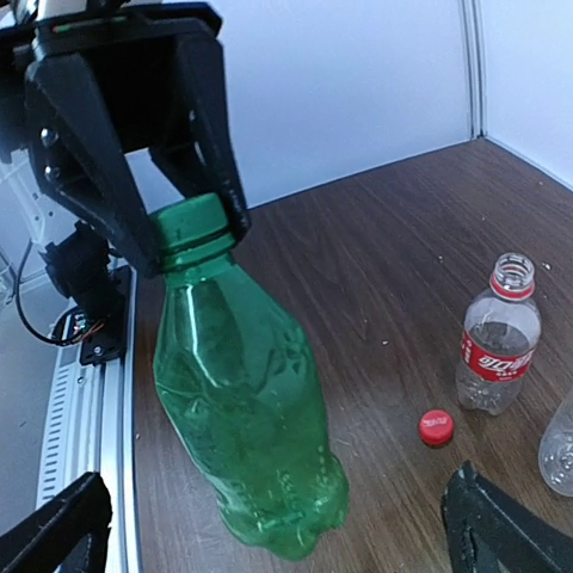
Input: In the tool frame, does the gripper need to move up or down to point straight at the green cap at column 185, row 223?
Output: up
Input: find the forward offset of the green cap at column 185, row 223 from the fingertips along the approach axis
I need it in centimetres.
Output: 5.4 centimetres
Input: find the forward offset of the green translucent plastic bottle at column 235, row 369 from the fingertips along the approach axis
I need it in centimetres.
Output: 4.3 centimetres
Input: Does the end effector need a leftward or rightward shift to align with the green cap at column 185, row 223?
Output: left
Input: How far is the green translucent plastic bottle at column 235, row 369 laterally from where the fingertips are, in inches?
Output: left: 0.5 inches
